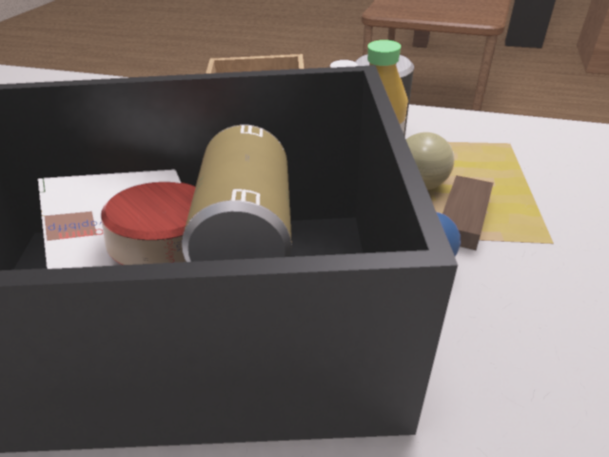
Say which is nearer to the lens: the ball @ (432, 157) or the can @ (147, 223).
The can.

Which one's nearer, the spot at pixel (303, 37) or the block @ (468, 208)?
The block @ (468, 208).

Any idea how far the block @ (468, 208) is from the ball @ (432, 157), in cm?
6.8 cm.

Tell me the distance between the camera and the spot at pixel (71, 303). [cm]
25.1 cm.

